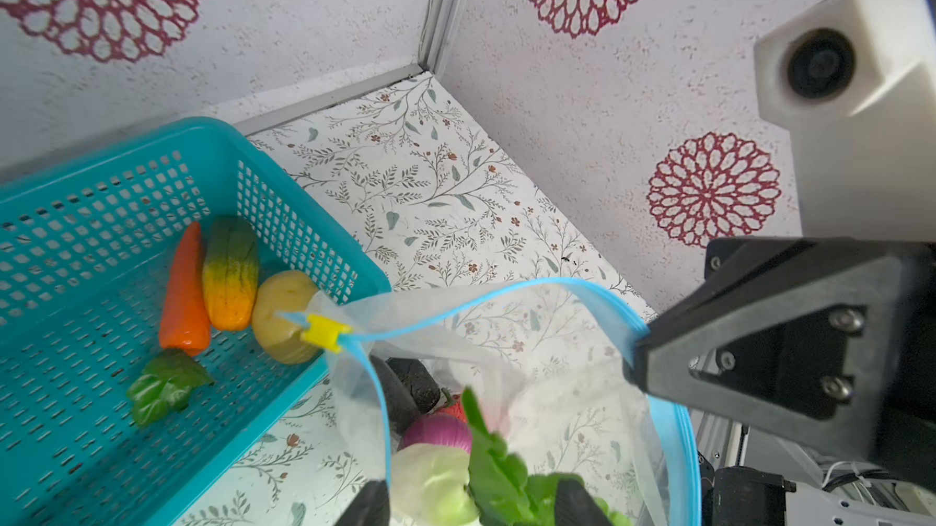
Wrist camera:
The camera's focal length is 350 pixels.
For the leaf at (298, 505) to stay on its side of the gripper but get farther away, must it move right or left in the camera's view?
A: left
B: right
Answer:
A: left
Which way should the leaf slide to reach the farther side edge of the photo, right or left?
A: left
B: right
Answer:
B: right
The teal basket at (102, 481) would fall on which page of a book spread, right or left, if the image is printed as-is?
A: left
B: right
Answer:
A: left
